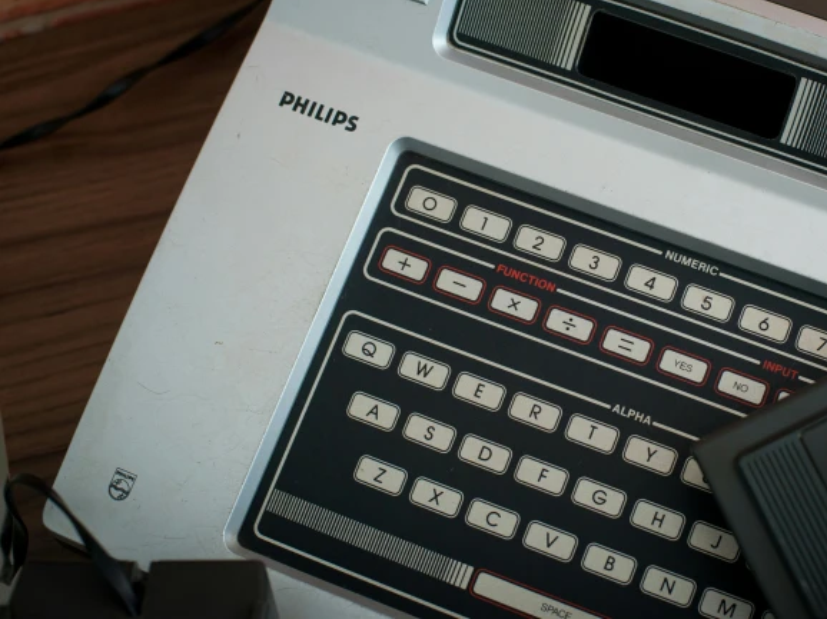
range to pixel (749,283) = 611 millimetres
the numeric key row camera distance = 615 millimetres
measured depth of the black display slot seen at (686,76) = 624 millimetres
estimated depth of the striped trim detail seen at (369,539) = 600 millimetres
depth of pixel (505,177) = 621 millimetres
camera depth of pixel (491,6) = 630 millimetres
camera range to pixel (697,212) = 612 millimetres
